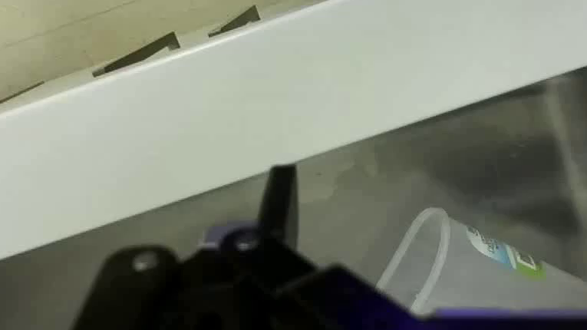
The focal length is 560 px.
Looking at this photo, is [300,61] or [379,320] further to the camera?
[300,61]

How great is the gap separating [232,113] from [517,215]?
1.109 ft

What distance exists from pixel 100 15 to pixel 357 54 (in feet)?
2.120

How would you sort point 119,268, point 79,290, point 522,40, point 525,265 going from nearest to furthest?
point 119,268
point 522,40
point 525,265
point 79,290

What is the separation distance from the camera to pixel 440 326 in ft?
0.282

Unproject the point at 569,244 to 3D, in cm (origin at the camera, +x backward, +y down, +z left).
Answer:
(-57.3, 8.3, -28.8)

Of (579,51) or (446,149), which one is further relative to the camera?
(446,149)

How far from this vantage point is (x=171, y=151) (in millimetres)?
415

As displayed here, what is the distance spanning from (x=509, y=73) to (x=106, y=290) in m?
0.348

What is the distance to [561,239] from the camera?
57.6 cm

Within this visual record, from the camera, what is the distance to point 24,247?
0.446 metres

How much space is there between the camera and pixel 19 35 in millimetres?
925

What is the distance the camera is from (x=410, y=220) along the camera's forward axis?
1.922 feet

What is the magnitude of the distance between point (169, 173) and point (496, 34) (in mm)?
254

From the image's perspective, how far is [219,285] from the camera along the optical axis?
0.378 feet

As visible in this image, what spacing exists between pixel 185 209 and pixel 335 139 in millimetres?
242

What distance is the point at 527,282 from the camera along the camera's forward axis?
51.6cm

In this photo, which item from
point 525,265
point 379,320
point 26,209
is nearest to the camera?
point 379,320

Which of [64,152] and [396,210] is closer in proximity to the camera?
[64,152]

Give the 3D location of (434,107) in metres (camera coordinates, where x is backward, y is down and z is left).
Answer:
(-0.396, -0.041, -0.102)

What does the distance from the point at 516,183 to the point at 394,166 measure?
12.7cm

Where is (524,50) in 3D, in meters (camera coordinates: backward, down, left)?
(-0.379, -0.080, -0.162)

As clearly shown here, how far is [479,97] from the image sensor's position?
394mm
